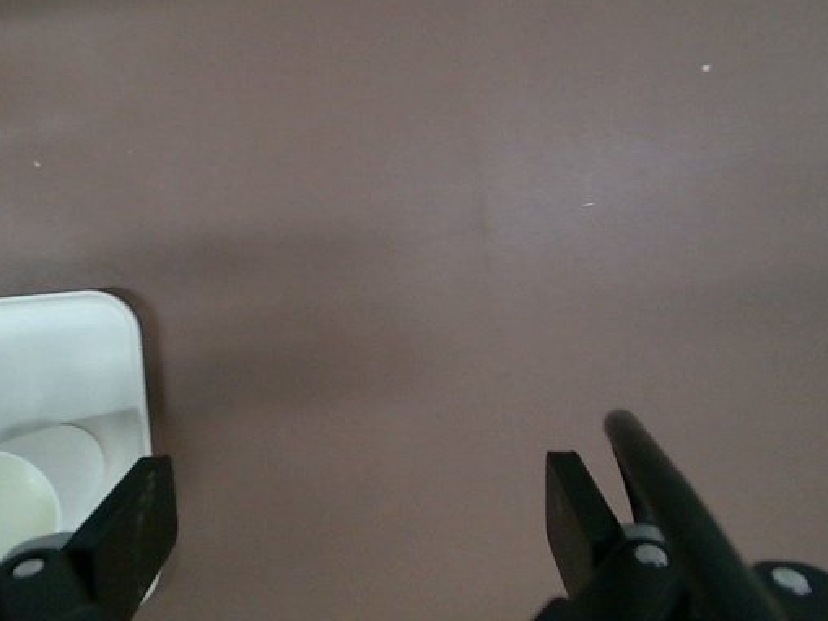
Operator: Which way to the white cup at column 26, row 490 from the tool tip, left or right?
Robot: left
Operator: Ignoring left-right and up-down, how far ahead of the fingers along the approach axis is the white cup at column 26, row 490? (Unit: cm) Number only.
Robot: 20.3
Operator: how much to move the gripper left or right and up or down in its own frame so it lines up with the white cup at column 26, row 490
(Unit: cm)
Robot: 21.4 to the left, 12.0 down
